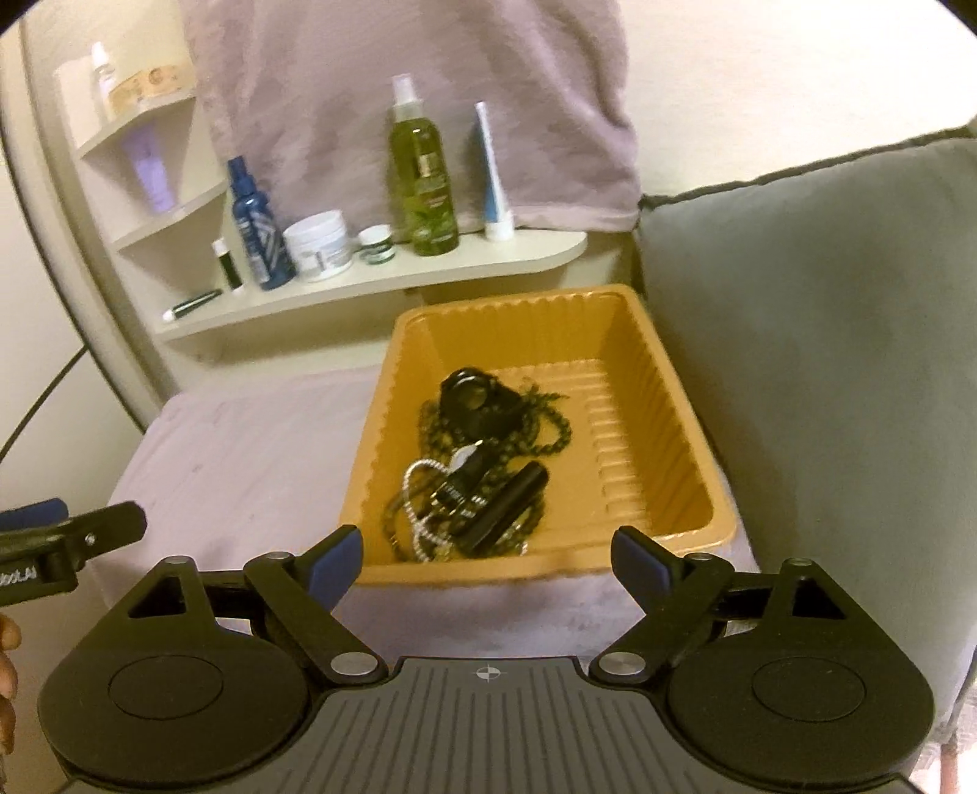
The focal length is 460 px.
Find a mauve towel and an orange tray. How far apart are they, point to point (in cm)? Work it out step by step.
Mauve towel: at (297, 92), depth ~ 33.0 cm
Orange tray: at (635, 464), depth ~ 31.5 cm
Difference across the image ~ 45.6 cm
Depth difference = 33.0 - 31.5 = 1.5 cm
Distance = sqrt(difference across the image**2 + depth difference**2) = sqrt(45.6**2 + 1.5**2) = 45.6 cm
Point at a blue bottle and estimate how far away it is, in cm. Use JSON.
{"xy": [273, 269], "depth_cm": 42.2}
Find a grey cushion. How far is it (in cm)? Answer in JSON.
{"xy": [812, 304], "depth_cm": 21.1}
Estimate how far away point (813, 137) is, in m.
0.350
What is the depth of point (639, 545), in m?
0.105
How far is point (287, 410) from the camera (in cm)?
43.0
